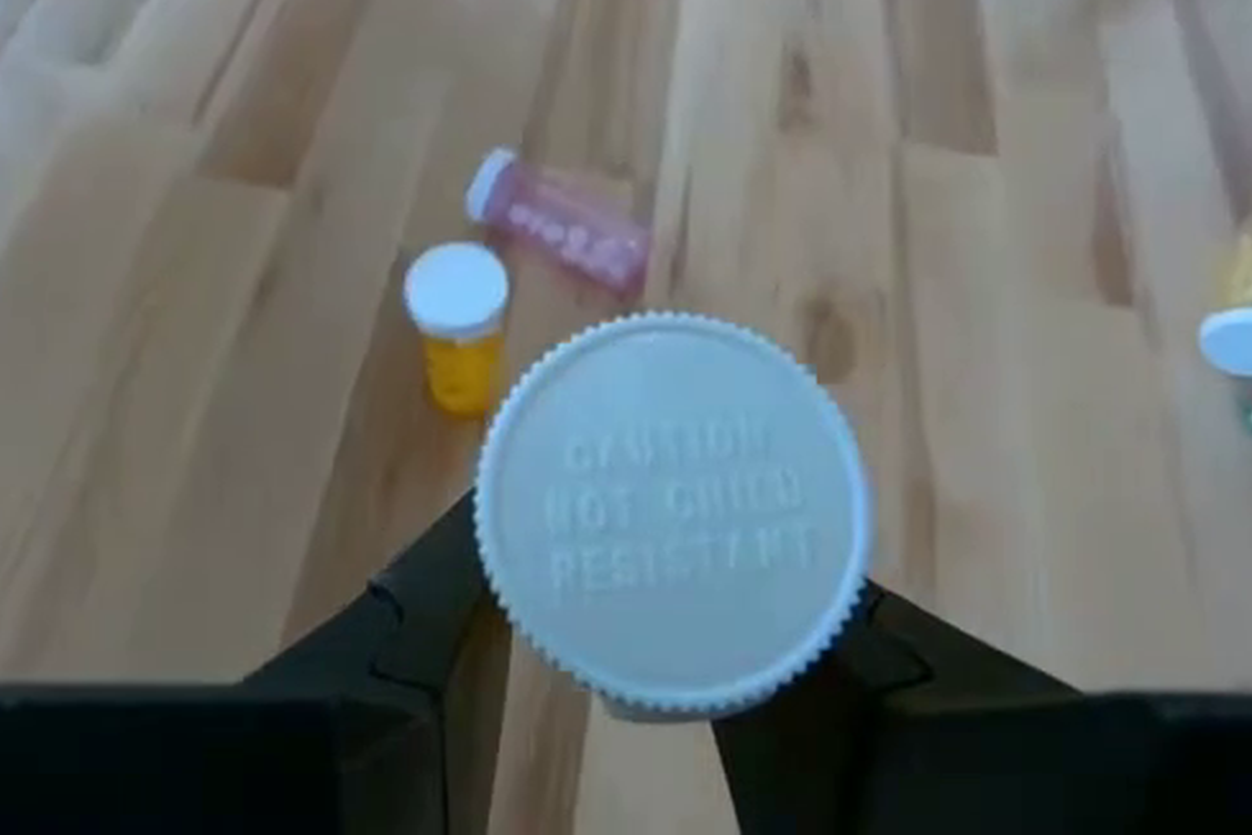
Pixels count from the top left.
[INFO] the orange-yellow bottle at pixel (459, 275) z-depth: 0.220 m
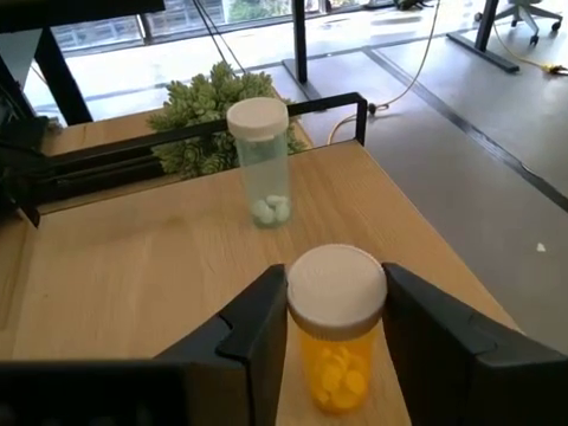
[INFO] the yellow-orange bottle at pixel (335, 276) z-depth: 0.101 m
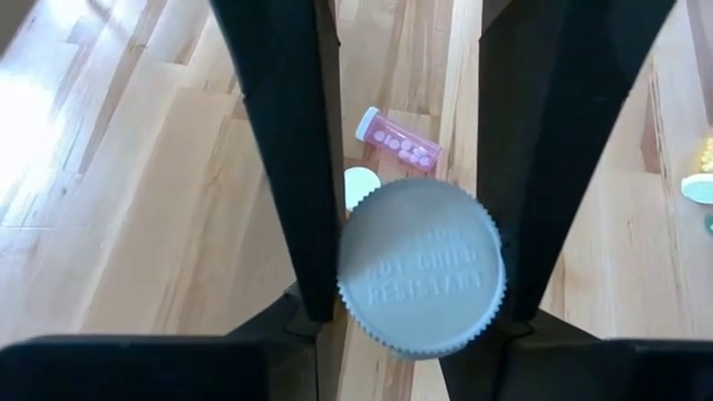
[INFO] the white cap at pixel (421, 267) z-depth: 0.063 m
